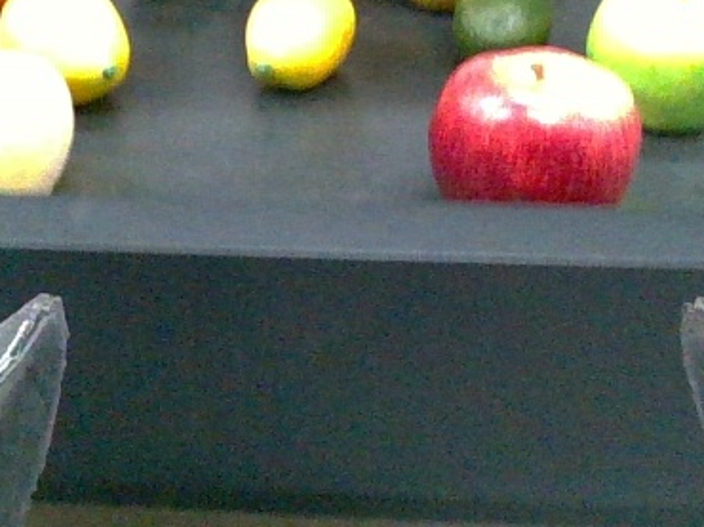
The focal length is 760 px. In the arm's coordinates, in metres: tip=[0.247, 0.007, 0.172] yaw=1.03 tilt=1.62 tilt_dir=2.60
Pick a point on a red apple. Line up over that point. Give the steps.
Red apple: pixel (535, 126)
Where the gripper would land: below the image
Offset right in the image ≈ 0.074 m
Offset up in the image ≈ 0.169 m
Image right, in the arm's axes = (cos(yaw), sin(yaw)) = (cos(1.03), sin(1.03)) = (0.515, 0.857)
Image up, in the arm's axes = (-sin(yaw), cos(yaw)) = (-0.857, 0.515)
Move = offset right · image right + offset up · image up = 0.074 · (0.515, 0.857) + 0.169 · (-0.857, 0.515) = (-0.107, 0.150) m
New position = tip + move = (0.247, 0.007) + (-0.107, 0.150) = (0.140, 0.157) m
Distance to move = √((-0.107)² + 0.150²) = 0.184 m
Already lined up (within 0.02 m)? 0.184 ≥ 0.02, so no
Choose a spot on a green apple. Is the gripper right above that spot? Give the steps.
Green apple: pixel (678, 46)
Where the gripper would land: below the image
Offset right in the image ≈ 0.168 m
Offset up in the image ≈ 0.264 m
Image right, in the arm's axes = (cos(yaw), sin(yaw)) = (cos(1.03), sin(1.03)) = (0.515, 0.857)
Image up, in the arm's axes = (-sin(yaw), cos(yaw)) = (-0.857, 0.515)
Move = offset right · image right + offset up · image up = 0.168 · (0.515, 0.857) + 0.264 · (-0.857, 0.515) = (-0.140, 0.280) m
New position = tip + move = (0.247, 0.007) + (-0.140, 0.280) = (0.107, 0.287) m
Distance to move = √((-0.140)² + 0.280²) = 0.313 m
Lined up (within 0.02 m)? 0.313 ≥ 0.02, so no
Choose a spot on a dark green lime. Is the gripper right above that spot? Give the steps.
Dark green lime: pixel (503, 14)
Where the gripper would land: below the image
Offset right in the image ≈ 0.108 m
Offset up in the image ≈ 0.362 m
Image right, in the arm's axes = (cos(yaw), sin(yaw)) = (cos(1.03), sin(1.03)) = (0.515, 0.857)
Image up, in the arm's axes = (-sin(yaw), cos(yaw)) = (-0.857, 0.515)
Move = offset right · image right + offset up · image up = 0.108 · (0.515, 0.857) + 0.362 · (-0.857, 0.515) = (-0.255, 0.279) m
New position = tip + move = (0.247, 0.007) + (-0.255, 0.279) = (-0.008, 0.286) m
Distance to move = √((-0.255)² + 0.279²) = 0.378 m
Lined up (within 0.02 m)? 0.378 ≥ 0.02, so no
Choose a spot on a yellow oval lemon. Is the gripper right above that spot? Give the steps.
Yellow oval lemon: pixel (301, 31)
Where the gripper would land: below the image
Offset right in the image ≈ -0.013 m
Offset up in the image ≈ 0.332 m
Image right, in the arm's axes = (cos(yaw), sin(yaw)) = (cos(1.03), sin(1.03)) = (0.515, 0.857)
Image up, in the arm's axes = (-sin(yaw), cos(yaw)) = (-0.857, 0.515)
Move = offset right · image right + offset up · image up = -0.013 · (0.515, 0.857) + 0.332 · (-0.857, 0.515) = (-0.291, 0.160) m
New position = tip + move = (0.247, 0.007) + (-0.291, 0.160) = (-0.044, 0.167) m
Distance to move = √((-0.291)² + 0.160²) = 0.332 m
Lined up (within 0.02 m)? 0.332 ≥ 0.02, so no
